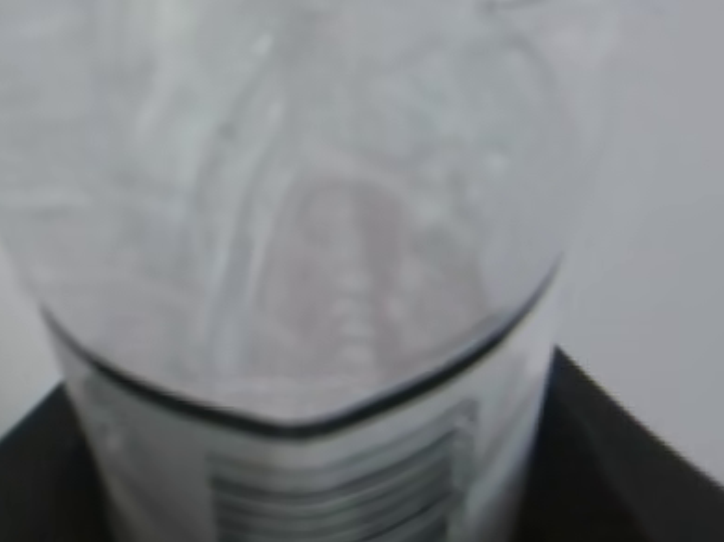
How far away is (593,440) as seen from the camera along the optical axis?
0.090m

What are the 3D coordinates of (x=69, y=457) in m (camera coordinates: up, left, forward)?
(-0.017, 0.027, 0.087)

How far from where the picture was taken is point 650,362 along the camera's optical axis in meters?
0.342

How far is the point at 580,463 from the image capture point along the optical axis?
87 millimetres

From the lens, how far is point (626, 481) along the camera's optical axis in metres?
0.083

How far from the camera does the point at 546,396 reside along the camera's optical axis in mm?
98

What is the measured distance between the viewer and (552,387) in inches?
3.93

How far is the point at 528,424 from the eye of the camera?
10.0 centimetres

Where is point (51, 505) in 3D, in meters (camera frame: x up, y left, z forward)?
(-0.020, 0.027, 0.080)

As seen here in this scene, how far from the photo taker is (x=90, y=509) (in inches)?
3.58

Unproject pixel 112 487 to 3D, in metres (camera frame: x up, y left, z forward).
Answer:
(-0.022, 0.026, 0.096)

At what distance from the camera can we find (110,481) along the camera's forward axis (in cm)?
9.6
